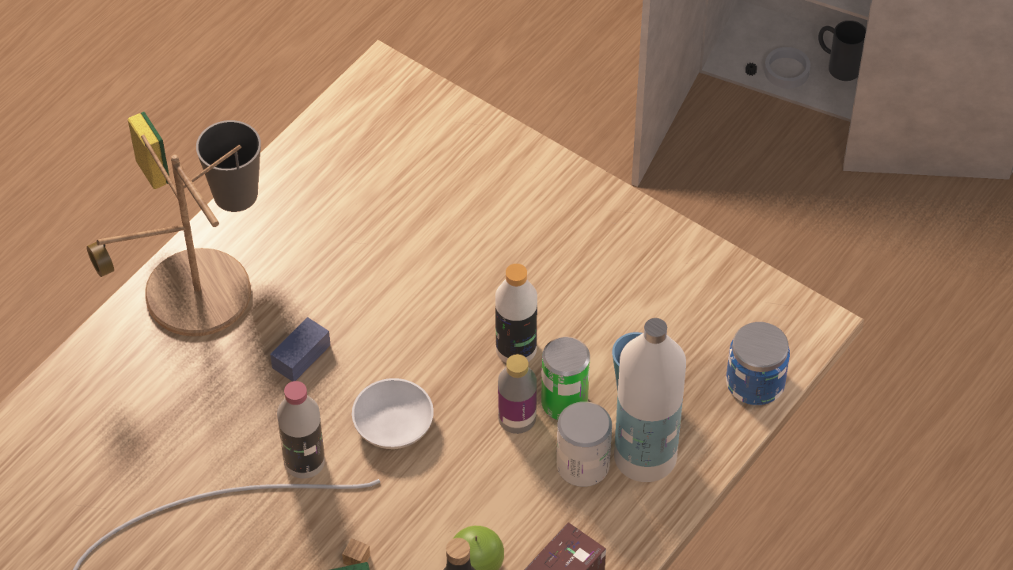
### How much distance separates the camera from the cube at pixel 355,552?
3.35m.

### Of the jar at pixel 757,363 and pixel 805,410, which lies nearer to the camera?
The jar at pixel 757,363.

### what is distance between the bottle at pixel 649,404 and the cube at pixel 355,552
0.45m.

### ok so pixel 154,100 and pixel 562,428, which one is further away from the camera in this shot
Pixel 154,100.

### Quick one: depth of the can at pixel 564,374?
3.41m.

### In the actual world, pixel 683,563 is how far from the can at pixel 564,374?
1.13m.

